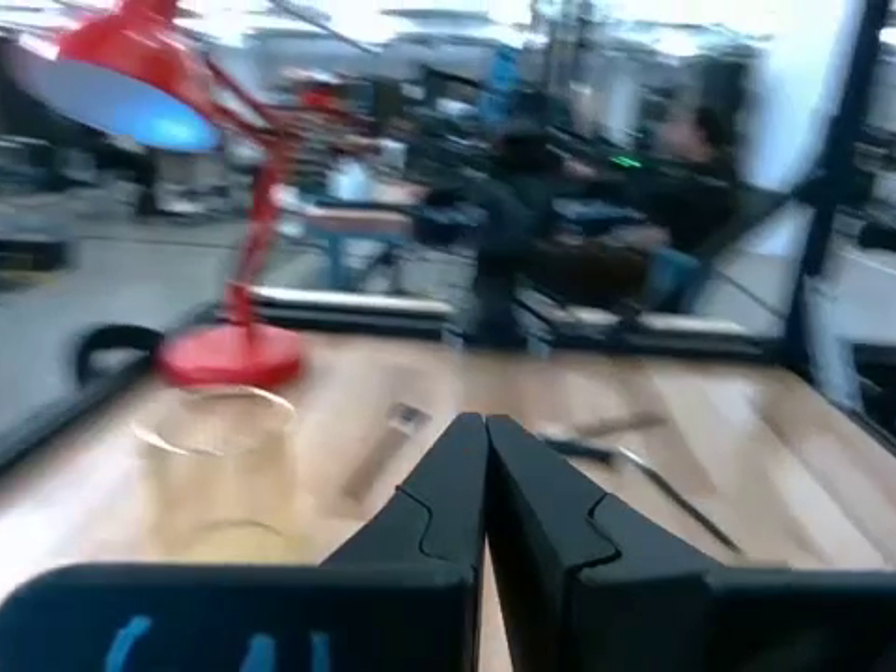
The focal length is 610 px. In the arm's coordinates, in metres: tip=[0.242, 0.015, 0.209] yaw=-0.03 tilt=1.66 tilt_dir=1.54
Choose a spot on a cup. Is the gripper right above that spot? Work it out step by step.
Cup: pixel (219, 467)
Spot straight below the gripper: below the picture
Offset right in the picture ≈ -0.121 m
Offset up in the picture ≈ 0.188 m
Picture right, in the arm's axes = (cos(yaw), sin(yaw)) = (cos(-0.03), sin(-0.03)) = (1.000, -0.030)
Picture up, in the arm's axes = (-sin(yaw), cos(yaw)) = (0.030, 1.000)
Move = offset right * picture right + offset up * picture up = -0.121 * (1.000, -0.030) + 0.188 * (0.030, 1.000) = (-0.115, 0.192) m
Goal = tip + move = (0.242, 0.015) + (-0.115, 0.192) = (0.127, 0.207) m
Length of the move = sqrt((-0.115)^2 + 0.192^2) = 0.224 m
Lined up (within 0.02 m)? 0.224 >= 0.02, so no
